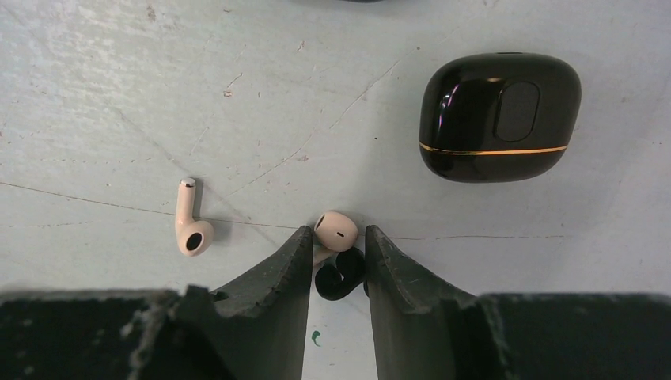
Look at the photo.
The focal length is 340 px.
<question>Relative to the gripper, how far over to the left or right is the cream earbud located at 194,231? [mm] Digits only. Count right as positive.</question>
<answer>-56</answer>
